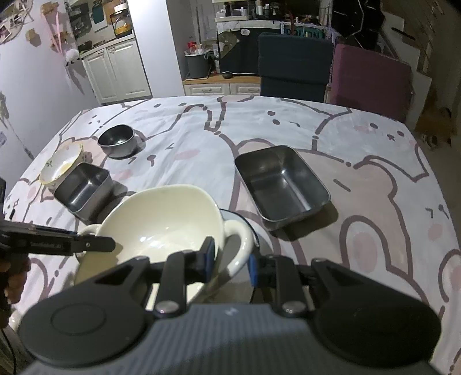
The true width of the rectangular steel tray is 0.10 m.
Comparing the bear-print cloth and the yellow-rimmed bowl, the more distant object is the yellow-rimmed bowl.
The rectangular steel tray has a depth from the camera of 0.34 m.
